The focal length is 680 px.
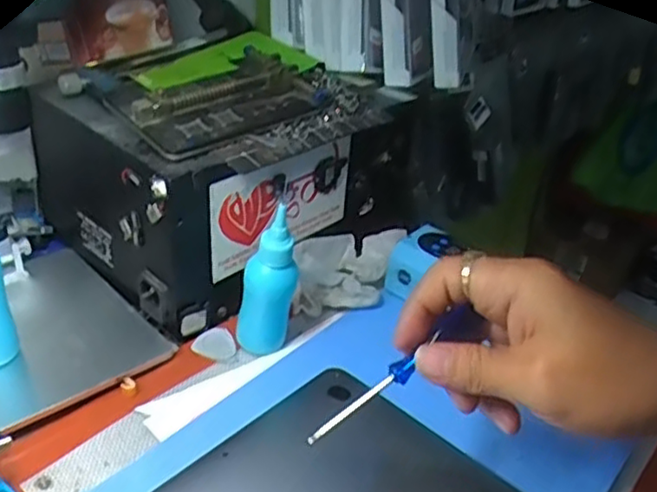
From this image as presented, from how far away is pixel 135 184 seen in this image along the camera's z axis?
0.433 m

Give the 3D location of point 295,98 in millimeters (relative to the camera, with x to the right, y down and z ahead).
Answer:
(-23, -106, 486)

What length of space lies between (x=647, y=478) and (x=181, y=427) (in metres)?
0.279

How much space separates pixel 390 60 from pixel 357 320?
0.213 m

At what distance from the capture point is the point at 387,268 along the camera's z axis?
1.750 ft

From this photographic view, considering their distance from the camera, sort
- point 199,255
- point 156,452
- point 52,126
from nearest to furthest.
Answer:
1. point 156,452
2. point 199,255
3. point 52,126

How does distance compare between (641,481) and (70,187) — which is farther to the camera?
(70,187)

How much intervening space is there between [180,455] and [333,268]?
0.641 ft

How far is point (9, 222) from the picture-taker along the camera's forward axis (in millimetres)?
572

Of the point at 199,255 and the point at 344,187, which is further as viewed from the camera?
the point at 344,187

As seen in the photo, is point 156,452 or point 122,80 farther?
point 122,80

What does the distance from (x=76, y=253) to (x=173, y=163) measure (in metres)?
0.170

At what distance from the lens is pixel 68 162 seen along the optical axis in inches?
19.87

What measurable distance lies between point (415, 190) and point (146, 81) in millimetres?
386

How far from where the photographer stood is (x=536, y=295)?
0.977ft

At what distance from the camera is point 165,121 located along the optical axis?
438 millimetres

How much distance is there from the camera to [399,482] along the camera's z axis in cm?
37.7

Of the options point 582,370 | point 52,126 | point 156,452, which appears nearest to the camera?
point 582,370

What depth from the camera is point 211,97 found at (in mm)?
472

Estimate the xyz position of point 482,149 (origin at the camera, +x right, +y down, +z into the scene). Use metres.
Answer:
(0.177, -0.111, 0.781)

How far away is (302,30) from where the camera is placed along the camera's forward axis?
0.576 m

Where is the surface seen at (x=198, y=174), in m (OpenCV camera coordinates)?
(-0.080, -0.044, 0.417)

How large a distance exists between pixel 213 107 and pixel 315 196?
0.100 m
